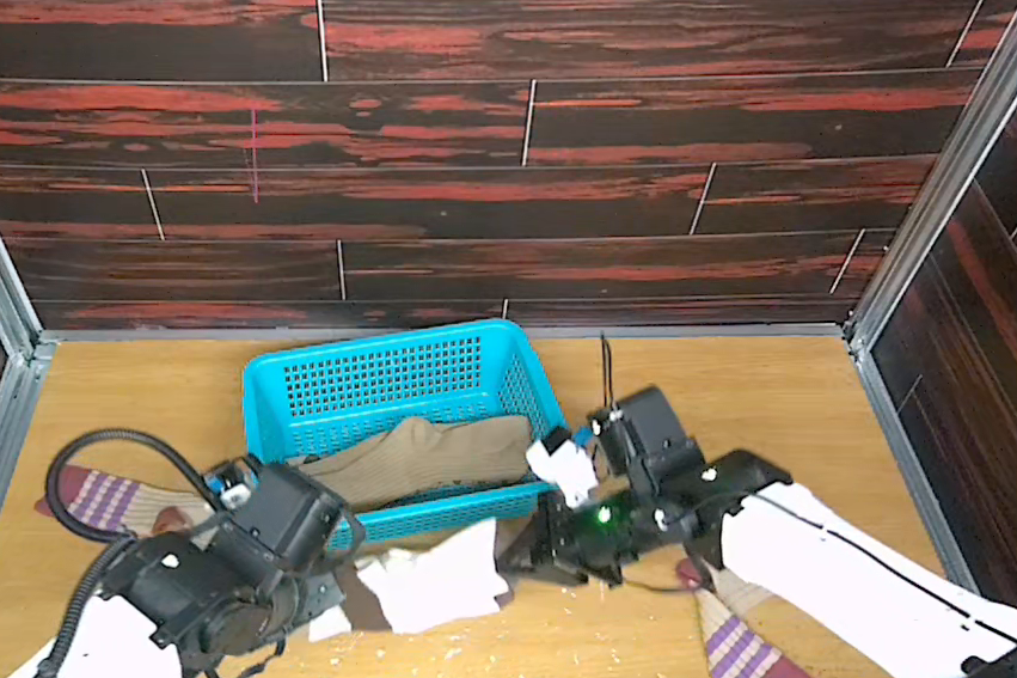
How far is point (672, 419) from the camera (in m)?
0.69
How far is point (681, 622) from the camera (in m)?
0.96
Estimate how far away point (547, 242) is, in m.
1.14
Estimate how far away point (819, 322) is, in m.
1.27
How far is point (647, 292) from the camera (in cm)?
122.0
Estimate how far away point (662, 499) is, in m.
0.64
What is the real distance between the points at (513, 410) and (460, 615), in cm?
32.4
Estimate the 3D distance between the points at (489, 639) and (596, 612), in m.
0.13
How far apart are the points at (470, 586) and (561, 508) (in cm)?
14.9
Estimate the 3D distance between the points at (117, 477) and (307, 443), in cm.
23.4
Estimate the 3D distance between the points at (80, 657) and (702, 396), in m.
0.90
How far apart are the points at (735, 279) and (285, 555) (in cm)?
84.9
